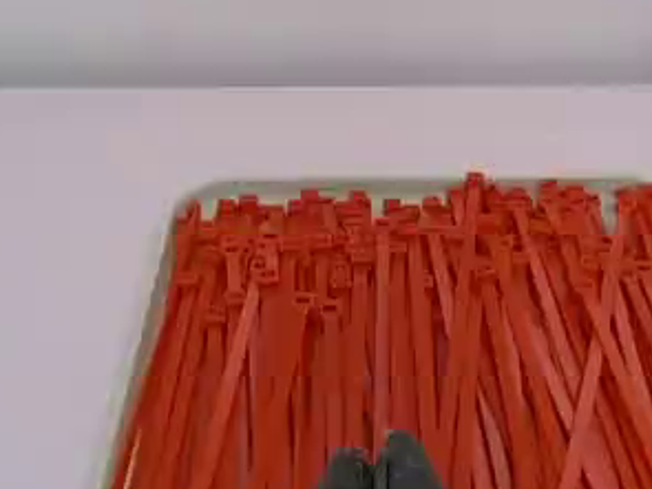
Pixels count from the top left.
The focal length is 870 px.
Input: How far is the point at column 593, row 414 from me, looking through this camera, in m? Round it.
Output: approximately 0.32 m
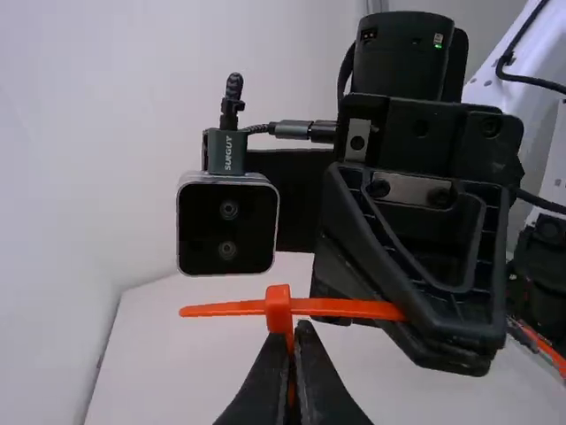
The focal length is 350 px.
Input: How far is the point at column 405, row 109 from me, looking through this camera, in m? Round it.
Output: approximately 0.13 m
